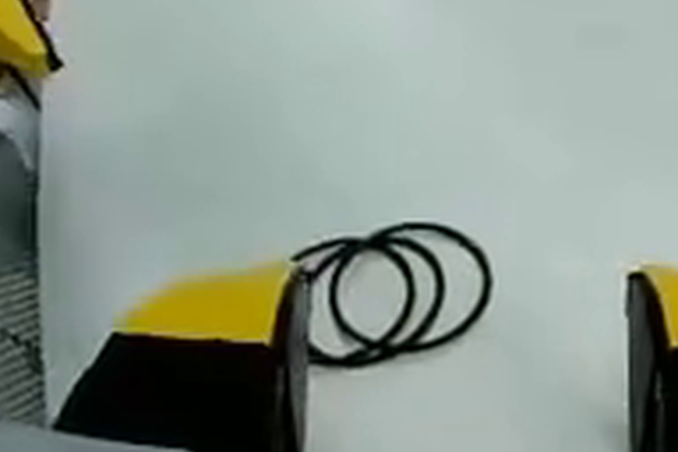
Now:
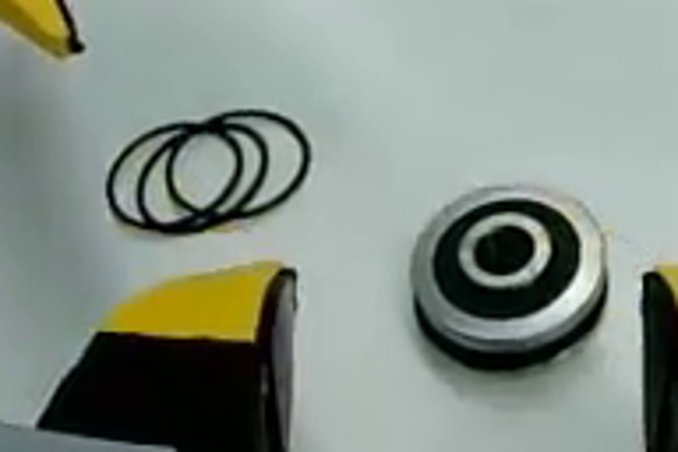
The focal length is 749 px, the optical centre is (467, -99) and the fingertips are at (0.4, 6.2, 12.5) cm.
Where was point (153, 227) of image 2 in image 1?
[321, 360]
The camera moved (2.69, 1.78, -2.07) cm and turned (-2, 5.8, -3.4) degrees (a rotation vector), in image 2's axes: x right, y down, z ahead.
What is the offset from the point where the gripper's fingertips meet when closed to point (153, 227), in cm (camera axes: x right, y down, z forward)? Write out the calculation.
In image 1: (321, 360)
Lens distortion: too large to triangulate
Depth by eye ≈ 18.1 cm
Right of the camera ≈ -8.7 cm
Down from the camera ≈ 9.0 cm
Offset = (right, down, depth) − fingertips = (-8.7, 9.0, 18.1) − (0.4, 6.2, 12.5) = (-9.1, 2.8, 5.6) cm
Between the fingers? no
